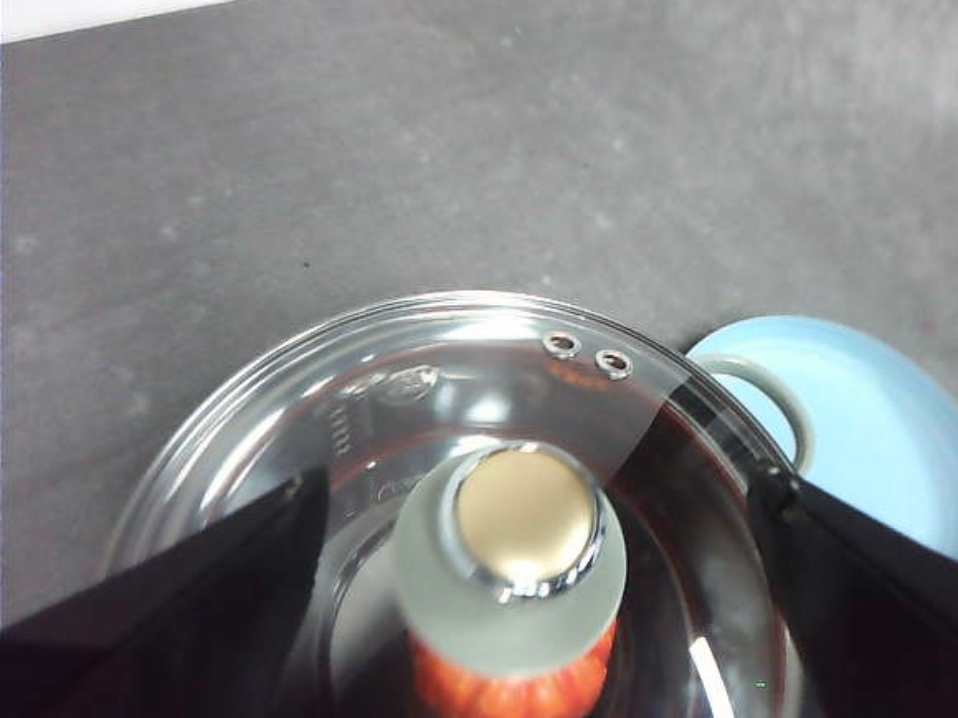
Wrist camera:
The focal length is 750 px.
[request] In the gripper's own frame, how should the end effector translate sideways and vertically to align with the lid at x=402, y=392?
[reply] Left 0.058 m, then down 0.061 m
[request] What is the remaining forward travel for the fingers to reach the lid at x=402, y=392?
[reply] 0.172 m
